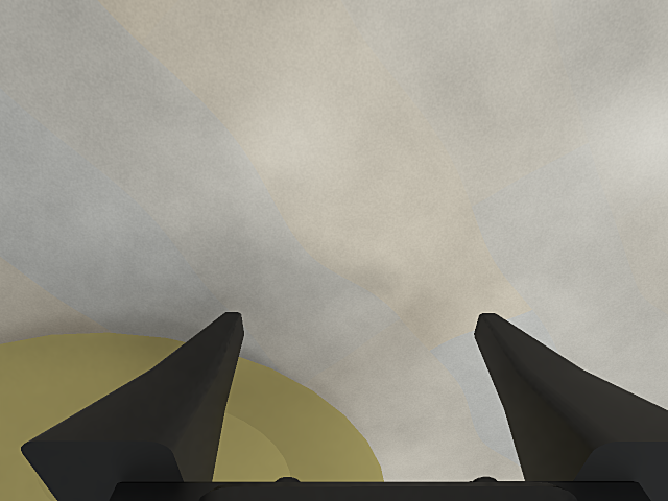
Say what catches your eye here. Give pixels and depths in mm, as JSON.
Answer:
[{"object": "plate", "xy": [254, 426], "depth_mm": 166}]

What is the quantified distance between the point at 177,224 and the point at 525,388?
115 mm

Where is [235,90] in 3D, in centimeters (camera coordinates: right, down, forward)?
(-2.9, -4.7, 10.7)

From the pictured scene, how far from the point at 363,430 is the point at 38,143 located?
173 mm

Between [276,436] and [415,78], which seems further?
[276,436]

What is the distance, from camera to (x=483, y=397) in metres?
0.170

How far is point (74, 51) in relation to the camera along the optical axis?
10.1 cm

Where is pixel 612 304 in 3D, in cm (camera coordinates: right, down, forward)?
(11.4, 2.2, 14.8)

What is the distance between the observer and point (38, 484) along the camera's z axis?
180 mm

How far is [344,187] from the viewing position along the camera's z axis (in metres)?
0.121

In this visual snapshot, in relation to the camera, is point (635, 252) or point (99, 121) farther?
point (635, 252)

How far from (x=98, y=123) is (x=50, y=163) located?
0.071 ft

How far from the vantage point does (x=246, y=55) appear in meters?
0.103

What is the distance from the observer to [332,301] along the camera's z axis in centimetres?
14.2

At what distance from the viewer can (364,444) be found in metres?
0.154

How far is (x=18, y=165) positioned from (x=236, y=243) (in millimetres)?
71

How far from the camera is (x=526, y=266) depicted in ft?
0.454

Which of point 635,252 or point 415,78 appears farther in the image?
point 635,252
